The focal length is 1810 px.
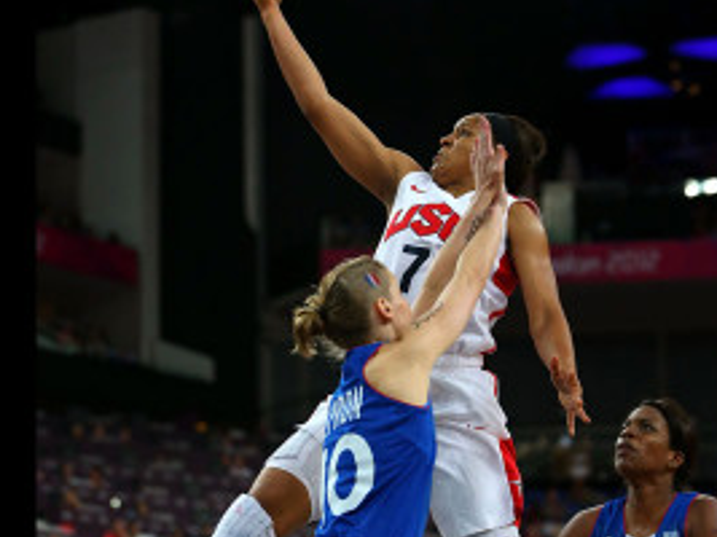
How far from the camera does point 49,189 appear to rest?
3278 centimetres

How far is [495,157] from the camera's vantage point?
5725 mm

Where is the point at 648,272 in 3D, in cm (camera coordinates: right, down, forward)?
(487, 7, 3034)

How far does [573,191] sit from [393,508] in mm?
25653

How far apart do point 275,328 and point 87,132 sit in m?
4.97

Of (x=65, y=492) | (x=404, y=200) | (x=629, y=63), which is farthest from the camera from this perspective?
(x=629, y=63)

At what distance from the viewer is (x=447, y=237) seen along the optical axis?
6252mm

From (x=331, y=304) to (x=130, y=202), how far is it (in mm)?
28120

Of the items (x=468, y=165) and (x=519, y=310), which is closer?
(x=468, y=165)

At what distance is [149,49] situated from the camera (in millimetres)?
33115

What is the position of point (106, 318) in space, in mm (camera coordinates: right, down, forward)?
(-4638, 914, 33325)

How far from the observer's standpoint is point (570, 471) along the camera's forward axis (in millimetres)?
29113

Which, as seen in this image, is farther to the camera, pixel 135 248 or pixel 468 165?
pixel 135 248

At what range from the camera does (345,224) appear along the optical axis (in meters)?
31.7

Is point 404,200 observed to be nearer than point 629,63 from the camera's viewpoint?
Yes

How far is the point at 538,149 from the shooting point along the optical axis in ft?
21.9

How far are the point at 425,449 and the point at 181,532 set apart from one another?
21.5 metres

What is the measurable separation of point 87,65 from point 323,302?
2873 centimetres

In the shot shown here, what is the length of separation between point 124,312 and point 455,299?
28218 millimetres

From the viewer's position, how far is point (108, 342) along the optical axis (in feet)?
108

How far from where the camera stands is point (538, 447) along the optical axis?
29.2 metres

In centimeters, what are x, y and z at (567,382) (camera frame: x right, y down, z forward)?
(73, 40, 632)

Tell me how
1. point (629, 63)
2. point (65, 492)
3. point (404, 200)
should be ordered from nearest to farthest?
point (404, 200), point (65, 492), point (629, 63)
